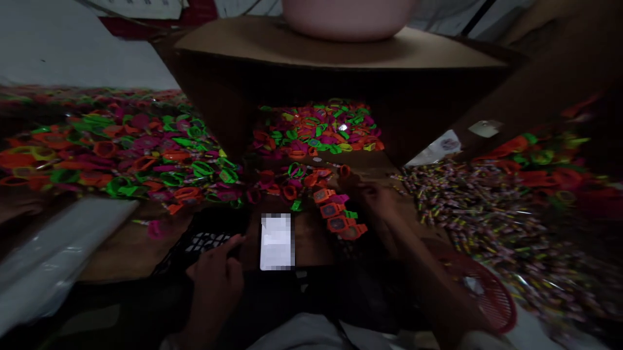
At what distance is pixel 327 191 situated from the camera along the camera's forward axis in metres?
0.32

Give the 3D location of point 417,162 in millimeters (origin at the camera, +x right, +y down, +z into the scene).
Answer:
(338, -55, 466)

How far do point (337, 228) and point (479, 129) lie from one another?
0.50 m

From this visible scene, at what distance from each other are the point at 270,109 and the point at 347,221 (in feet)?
1.68

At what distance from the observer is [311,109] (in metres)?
0.54

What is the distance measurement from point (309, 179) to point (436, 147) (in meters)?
0.38

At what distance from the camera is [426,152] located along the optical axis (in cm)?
42.5

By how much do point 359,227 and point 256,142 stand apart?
42.6 centimetres

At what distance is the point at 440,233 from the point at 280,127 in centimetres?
59.3

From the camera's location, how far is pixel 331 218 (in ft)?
0.96

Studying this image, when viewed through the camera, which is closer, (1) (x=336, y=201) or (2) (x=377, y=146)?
(1) (x=336, y=201)

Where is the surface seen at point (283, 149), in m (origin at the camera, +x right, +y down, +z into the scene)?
(-0.073, -0.112, 0.494)

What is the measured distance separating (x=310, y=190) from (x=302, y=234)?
13.7 cm

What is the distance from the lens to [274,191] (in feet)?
1.26

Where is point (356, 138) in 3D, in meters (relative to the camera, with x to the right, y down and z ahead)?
(0.179, -0.178, 0.551)

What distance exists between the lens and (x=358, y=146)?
1.787ft

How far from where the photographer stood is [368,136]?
1.820 feet

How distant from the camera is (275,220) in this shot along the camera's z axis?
13.41 inches

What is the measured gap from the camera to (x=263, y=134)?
49.9 cm
